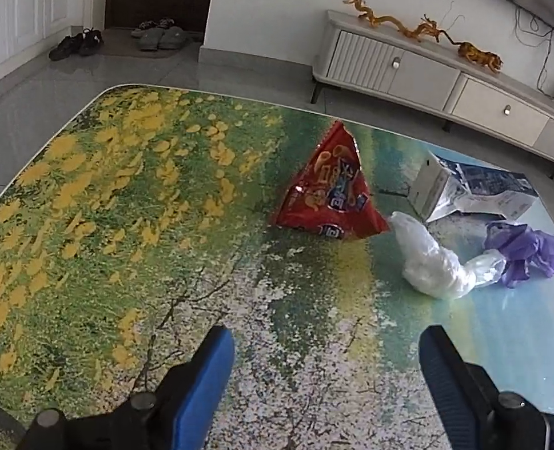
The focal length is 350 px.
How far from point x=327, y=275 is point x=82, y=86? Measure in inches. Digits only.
66.1
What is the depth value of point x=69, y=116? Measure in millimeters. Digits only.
1203
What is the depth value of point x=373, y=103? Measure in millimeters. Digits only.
1659
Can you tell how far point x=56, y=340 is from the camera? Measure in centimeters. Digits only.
16.3
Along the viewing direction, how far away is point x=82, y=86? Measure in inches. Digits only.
55.2
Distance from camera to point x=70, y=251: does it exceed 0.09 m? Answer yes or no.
yes
